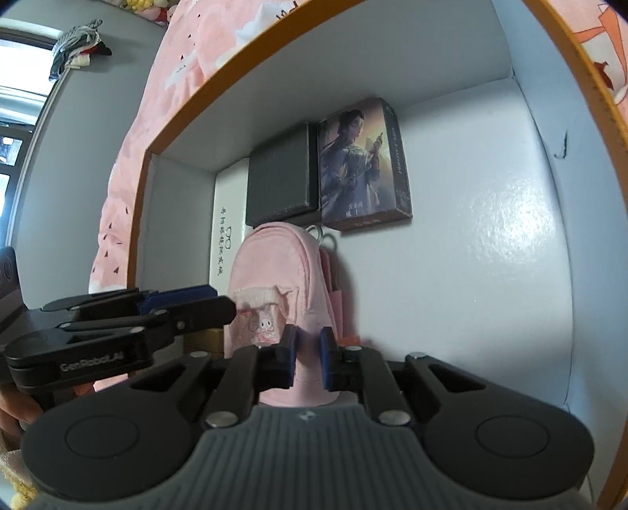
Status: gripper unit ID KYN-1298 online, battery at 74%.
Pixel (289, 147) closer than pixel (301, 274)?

no

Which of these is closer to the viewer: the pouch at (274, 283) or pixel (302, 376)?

pixel (302, 376)

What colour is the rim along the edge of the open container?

Orange-brown

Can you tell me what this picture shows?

A black gripper reaches into a white-lined container holding a few boxes and a small backpack-shaped pouch, with patterned fabric around it and a second gripper at the left.

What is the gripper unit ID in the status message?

The gripper unit ID is KYN-1298.

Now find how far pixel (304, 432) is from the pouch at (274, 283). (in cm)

11.8

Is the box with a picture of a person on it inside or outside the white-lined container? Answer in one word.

Inside

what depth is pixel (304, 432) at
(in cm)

5.2

